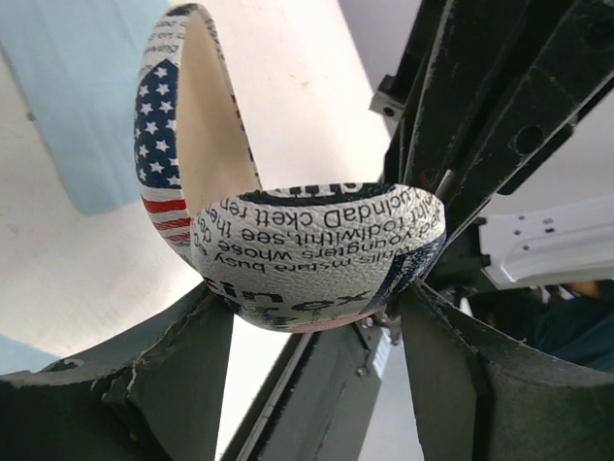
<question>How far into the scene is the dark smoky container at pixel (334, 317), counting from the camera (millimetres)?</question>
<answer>not found</answer>
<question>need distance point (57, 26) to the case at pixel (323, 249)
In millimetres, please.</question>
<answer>245 millimetres</answer>
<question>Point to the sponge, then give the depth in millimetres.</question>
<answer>can't see any sponge</answer>
